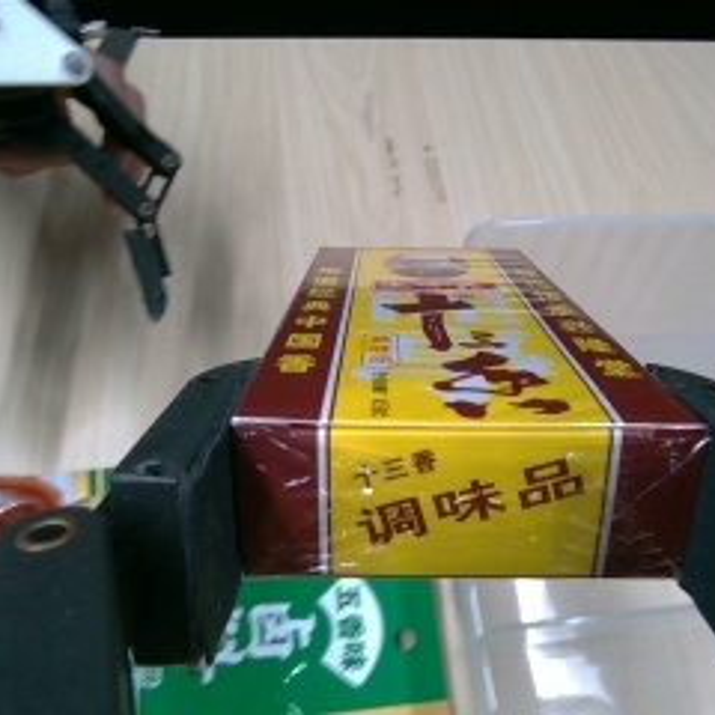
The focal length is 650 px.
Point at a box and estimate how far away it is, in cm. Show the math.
Position in the image: (469, 445)
Endpoints: (236, 411), (686, 411)
Span in the image = 686 - 236 = 450 px
Actual span ≈ 5.7 cm
Distance from the camera = focal length * actual span / span in the image = 650 * 5.7 / 450 = 8.2 cm
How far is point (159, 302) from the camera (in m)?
0.273
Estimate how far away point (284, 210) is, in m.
0.371
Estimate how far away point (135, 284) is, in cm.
33.4
